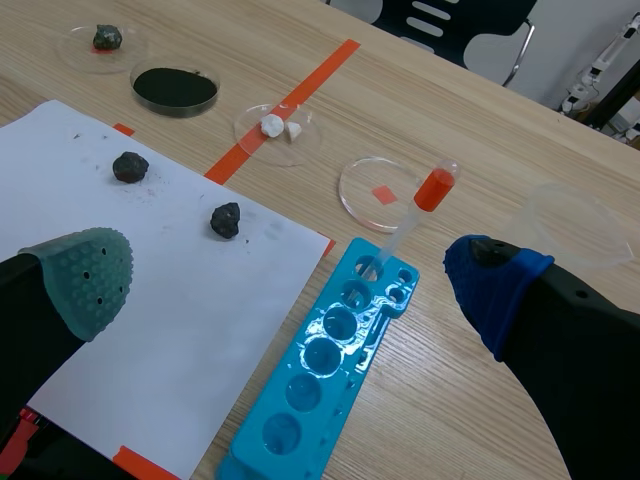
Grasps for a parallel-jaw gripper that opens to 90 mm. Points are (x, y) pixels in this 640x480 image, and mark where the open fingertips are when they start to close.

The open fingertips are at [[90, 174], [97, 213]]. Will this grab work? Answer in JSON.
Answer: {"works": false, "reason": "misses"}

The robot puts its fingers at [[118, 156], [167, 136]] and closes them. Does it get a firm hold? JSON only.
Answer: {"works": false, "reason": "misses"}

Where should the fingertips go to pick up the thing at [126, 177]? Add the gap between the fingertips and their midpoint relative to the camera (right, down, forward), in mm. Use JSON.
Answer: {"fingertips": [[105, 183], [159, 161]], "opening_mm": 48, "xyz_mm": [-167, -57, 335]}

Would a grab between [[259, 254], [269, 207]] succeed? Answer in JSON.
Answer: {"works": false, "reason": "misses"}

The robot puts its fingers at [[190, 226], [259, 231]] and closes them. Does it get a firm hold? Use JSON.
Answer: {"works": true}

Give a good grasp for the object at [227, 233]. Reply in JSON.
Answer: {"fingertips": [[199, 220], [252, 225]]}

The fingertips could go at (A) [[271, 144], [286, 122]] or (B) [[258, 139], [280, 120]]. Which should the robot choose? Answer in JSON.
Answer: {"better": "B", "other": "blocked"}

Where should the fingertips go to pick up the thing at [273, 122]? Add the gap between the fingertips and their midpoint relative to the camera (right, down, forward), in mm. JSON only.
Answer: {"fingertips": [[269, 109], [271, 151]], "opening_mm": 63, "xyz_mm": [-57, -111, 400]}

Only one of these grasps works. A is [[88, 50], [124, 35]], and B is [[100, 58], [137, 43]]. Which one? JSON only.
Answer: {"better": "A", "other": "slips"}

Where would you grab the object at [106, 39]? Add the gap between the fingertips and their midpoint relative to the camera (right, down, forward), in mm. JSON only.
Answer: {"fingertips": [[89, 43], [128, 43]], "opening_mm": 39, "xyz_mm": [-237, -212, 421]}

